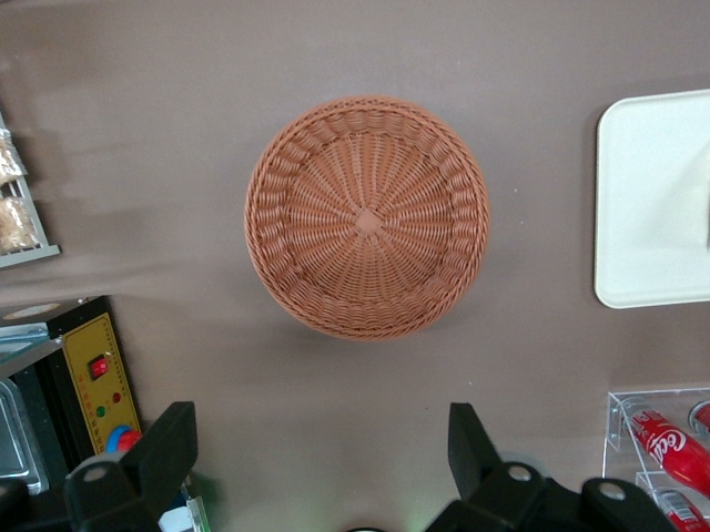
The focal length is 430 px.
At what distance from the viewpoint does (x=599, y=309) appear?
0.586 metres

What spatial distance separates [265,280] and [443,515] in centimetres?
47.2

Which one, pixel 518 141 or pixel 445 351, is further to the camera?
pixel 445 351

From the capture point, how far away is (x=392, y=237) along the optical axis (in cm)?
56.3

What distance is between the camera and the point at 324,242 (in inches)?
22.44

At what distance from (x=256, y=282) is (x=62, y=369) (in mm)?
254

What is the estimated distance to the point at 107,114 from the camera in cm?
55.6

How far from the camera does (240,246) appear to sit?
0.588 metres

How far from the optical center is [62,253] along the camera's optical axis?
60.1 centimetres

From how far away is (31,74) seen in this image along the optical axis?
21.60 inches

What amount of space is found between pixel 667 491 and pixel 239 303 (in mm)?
676

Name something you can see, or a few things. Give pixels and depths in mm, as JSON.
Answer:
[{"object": "basket", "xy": [367, 216], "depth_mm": 559}, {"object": "tray", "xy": [649, 198], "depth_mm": 548}]

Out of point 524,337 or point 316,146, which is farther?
point 524,337

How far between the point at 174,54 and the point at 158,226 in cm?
22.1

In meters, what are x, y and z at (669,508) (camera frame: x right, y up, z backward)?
(0.437, -0.332, -0.603)

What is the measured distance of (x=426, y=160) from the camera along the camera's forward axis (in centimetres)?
53.9

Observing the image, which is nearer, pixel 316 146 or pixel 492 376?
pixel 316 146

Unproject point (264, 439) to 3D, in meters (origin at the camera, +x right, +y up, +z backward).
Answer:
(-0.143, -0.257, -0.656)
